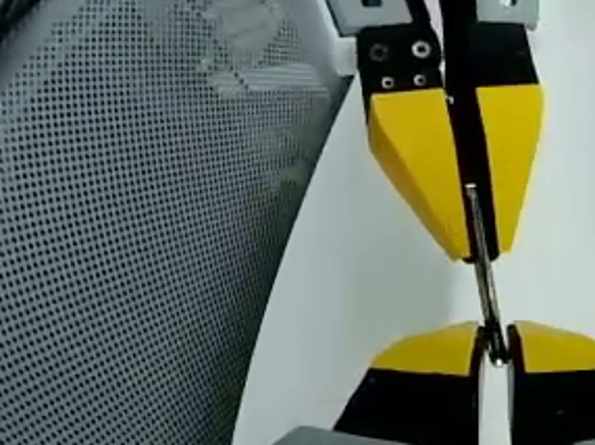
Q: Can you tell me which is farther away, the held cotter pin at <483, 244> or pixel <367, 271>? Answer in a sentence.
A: Pixel <367, 271> lies farther out.
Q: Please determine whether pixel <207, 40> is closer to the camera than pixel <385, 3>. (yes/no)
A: No
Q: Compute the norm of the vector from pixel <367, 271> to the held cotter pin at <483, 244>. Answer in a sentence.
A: My estimate is 13.0 cm.
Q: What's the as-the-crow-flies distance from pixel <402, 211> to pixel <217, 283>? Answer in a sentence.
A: My estimate is 11.8 cm.
